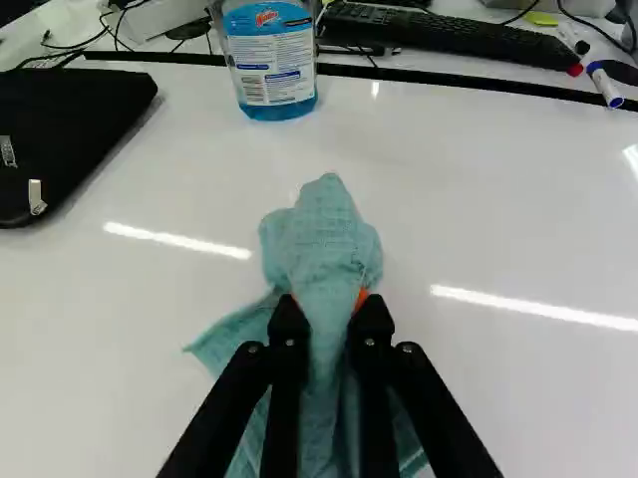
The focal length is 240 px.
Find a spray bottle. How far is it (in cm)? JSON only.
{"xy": [270, 62], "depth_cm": 27.1}
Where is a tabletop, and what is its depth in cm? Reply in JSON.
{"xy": [478, 209], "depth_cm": 25.5}
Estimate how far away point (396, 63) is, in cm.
40.1
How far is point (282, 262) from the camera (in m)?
0.169
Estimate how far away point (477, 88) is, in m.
0.384
